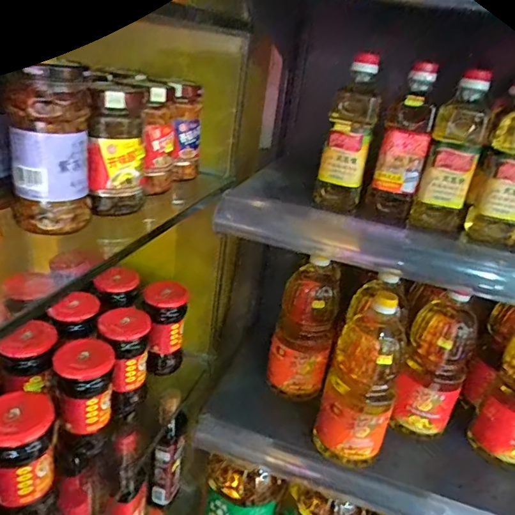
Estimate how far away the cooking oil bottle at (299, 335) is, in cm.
83.4
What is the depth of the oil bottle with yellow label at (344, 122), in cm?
62.3
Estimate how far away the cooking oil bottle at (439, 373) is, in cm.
76.2
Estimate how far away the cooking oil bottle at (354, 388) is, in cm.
68.4
